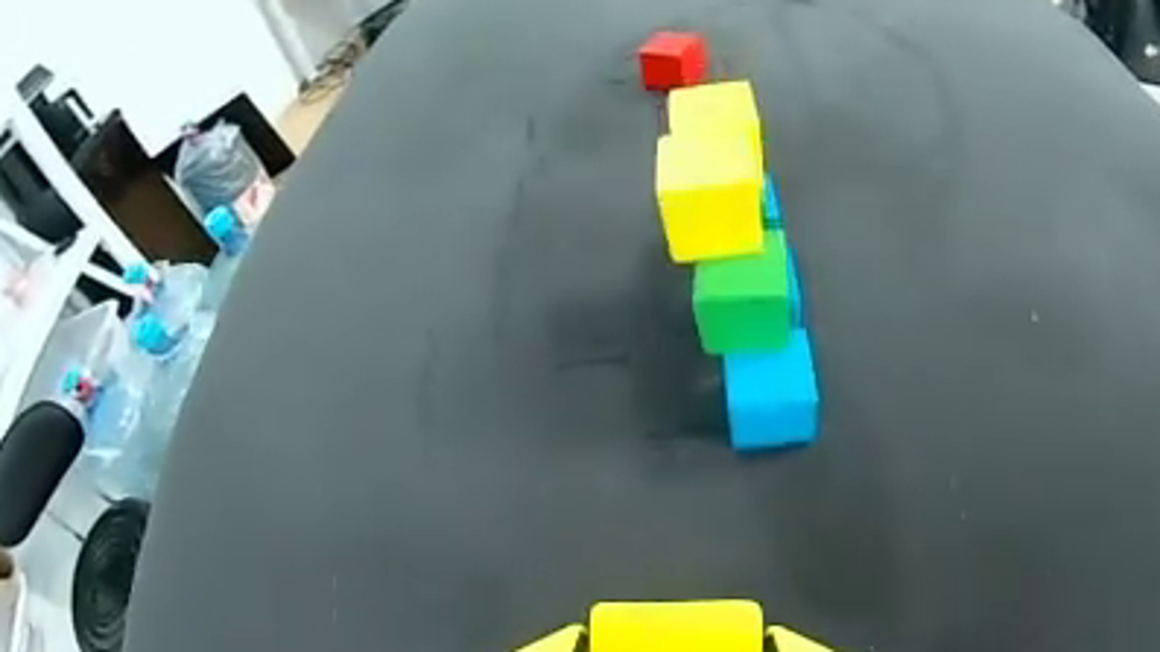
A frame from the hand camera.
Edge to edge, how wide is the blue cube at (772, 402)?
About 0.031 m, judging by the image.
Which one is closer to the lens, the blue cube at (772, 402) or the red cube at (667, 54), in this image?
The blue cube is nearer.
What depth does the camera see the green cube at (740, 293) at?
About 0.188 m.
